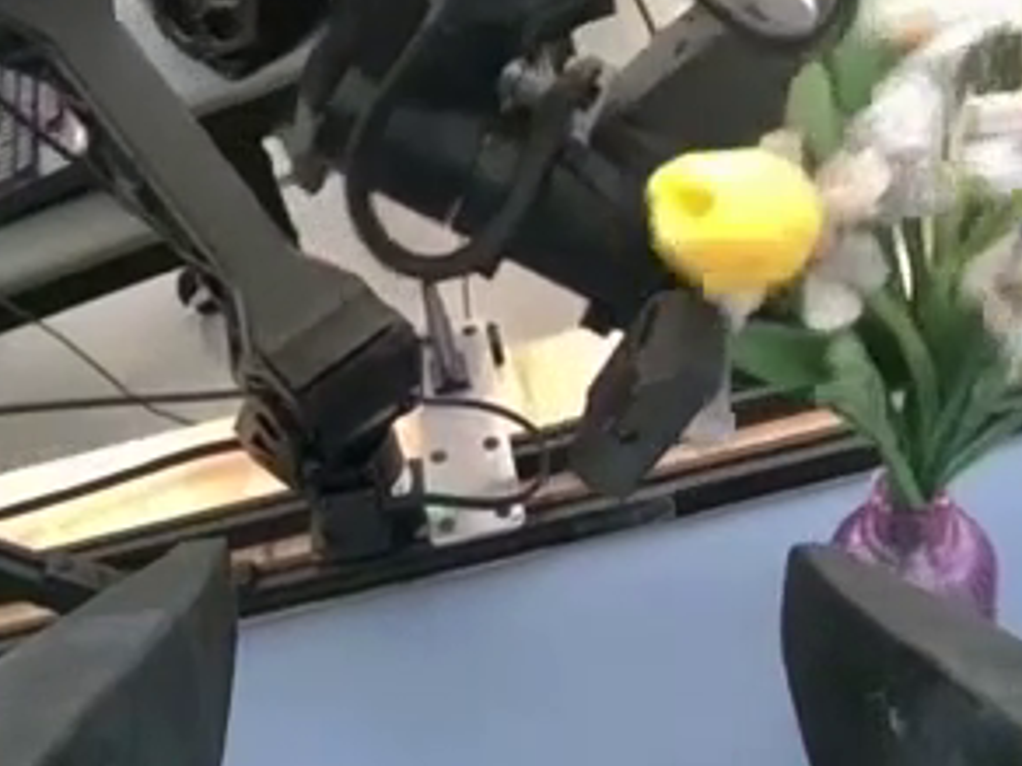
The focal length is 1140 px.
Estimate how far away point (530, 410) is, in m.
0.675
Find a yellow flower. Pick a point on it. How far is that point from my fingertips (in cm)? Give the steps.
Where the fingertips would meet: pixel (524, 594), depth: about 10.9 cm
Yellow flower: pixel (733, 208), depth: about 26.7 cm
Ahead = object depth - fingertip depth = 26.7 - 10.9 = 15.8 cm
Right of the fingertips: about 6.4 cm
Down from the fingertips: about -6.4 cm
Total distance = sqrt(ahead^2 + right^2 + down^2) = sqrt(15.8^2 + 6.4^2 + (-6.4)^2) = 18.2 cm
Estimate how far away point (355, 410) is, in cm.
54.0
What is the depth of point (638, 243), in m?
0.333
